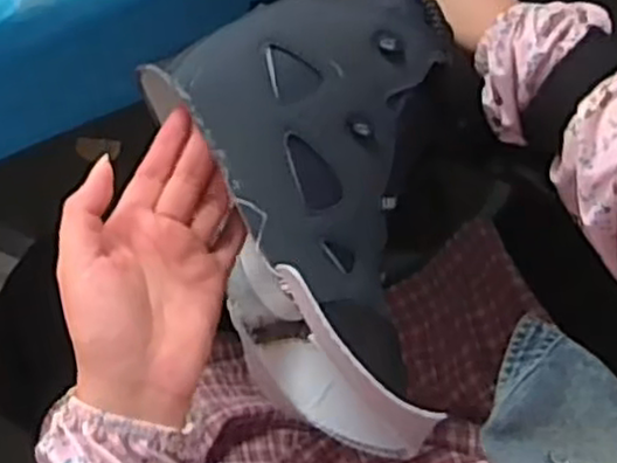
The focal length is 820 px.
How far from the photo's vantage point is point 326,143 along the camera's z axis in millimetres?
409

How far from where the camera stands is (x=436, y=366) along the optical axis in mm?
625

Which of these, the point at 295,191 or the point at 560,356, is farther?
the point at 560,356

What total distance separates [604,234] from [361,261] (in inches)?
4.60

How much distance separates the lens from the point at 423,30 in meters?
0.415

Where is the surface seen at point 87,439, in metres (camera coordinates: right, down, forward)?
(-0.100, 0.093, 0.360)

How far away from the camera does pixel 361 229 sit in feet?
1.375

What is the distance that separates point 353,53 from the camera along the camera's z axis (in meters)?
0.410

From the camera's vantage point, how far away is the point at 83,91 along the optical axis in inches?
23.21

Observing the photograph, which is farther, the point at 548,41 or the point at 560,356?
the point at 560,356

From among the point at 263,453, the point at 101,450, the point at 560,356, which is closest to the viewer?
the point at 101,450

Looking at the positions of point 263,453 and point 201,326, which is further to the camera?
point 263,453

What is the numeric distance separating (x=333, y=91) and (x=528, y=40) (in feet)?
0.333

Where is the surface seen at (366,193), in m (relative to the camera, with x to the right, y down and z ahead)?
(0.029, -0.019, 0.418)

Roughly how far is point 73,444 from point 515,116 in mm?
281

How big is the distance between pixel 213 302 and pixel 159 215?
51mm

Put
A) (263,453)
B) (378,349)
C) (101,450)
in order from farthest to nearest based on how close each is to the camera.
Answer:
(263,453) > (378,349) > (101,450)

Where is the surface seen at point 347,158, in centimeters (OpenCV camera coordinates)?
(1.9, -3.6, 41.4)

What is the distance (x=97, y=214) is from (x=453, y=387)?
32.1cm

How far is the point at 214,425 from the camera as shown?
1.835 ft

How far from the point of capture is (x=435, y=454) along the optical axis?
0.525 metres

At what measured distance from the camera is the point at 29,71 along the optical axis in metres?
0.535

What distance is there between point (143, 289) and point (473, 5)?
23.3 cm
